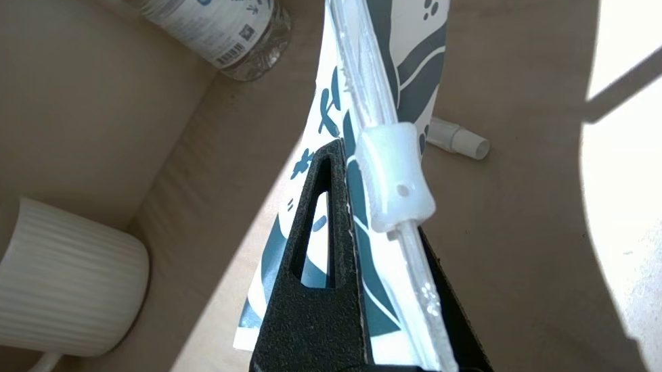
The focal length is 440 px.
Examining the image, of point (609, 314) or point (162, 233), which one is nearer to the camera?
point (609, 314)

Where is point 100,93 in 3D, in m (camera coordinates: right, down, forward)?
(-0.178, -0.071, 0.328)

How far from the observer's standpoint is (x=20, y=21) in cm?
28.7

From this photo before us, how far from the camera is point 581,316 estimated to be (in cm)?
15.2

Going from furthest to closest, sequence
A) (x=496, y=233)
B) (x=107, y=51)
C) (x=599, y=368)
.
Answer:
(x=107, y=51) → (x=496, y=233) → (x=599, y=368)

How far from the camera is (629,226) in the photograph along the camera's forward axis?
153mm

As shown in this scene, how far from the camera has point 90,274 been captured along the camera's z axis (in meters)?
0.283

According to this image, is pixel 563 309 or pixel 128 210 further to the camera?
pixel 128 210

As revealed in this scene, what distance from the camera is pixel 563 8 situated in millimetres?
197

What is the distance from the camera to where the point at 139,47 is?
0.336 metres

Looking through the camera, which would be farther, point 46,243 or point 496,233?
point 46,243

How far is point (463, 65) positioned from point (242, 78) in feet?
0.588

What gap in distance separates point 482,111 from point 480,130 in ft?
0.033

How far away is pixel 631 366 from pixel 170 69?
34.8 cm

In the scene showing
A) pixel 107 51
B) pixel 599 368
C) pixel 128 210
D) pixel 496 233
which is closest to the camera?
pixel 599 368

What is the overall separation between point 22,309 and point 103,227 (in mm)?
76

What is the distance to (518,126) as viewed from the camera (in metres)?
0.190

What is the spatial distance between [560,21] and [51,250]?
12.07 inches

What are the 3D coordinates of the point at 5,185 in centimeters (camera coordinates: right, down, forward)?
(-23.6, 0.0, 30.5)

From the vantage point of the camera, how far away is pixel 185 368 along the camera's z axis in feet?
0.847

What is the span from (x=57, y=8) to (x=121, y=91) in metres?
0.071

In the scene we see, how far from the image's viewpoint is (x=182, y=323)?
10.84 inches

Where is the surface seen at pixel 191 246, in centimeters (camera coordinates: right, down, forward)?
(-9.7, 4.2, 30.3)
